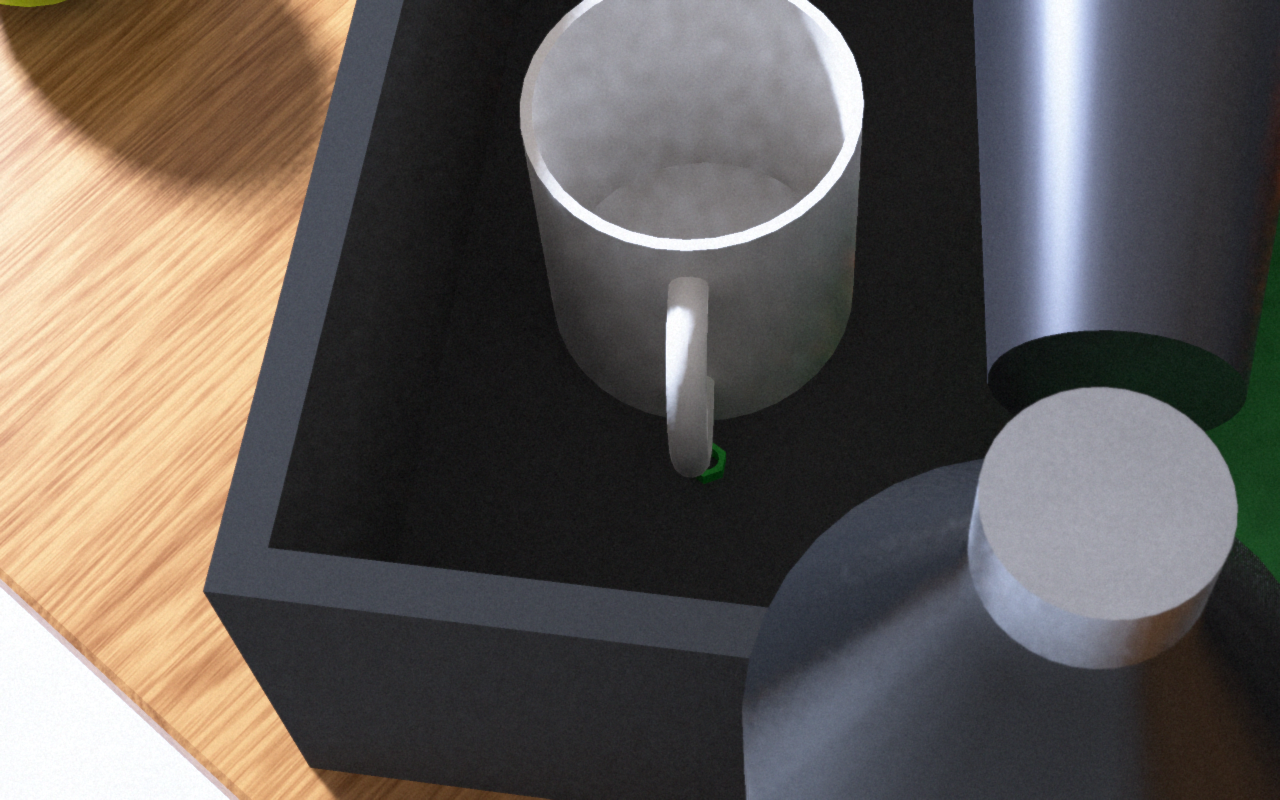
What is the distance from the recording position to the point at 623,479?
604 millimetres

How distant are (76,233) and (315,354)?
192 millimetres

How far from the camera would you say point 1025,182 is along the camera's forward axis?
1.692 ft

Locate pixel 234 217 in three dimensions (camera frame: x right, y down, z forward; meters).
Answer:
(-0.120, -0.054, 0.655)

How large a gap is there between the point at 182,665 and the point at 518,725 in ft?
0.39

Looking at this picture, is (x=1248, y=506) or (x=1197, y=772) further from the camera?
(x=1248, y=506)

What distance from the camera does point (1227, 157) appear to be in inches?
19.95

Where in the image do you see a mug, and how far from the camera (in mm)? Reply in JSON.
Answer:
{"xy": [692, 166], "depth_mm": 645}

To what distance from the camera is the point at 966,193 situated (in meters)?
0.64

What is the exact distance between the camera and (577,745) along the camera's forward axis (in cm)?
52.3

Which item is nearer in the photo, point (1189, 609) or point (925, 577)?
point (1189, 609)

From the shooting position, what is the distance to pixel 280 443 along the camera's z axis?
483 millimetres

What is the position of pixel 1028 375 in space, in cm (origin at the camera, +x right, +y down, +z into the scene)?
(9.1, -0.6, 51.7)

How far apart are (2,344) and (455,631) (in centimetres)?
23.5

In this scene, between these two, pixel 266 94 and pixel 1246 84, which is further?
pixel 266 94

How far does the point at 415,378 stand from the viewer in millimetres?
595

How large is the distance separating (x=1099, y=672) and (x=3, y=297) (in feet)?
1.49

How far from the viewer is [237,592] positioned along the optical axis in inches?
18.40
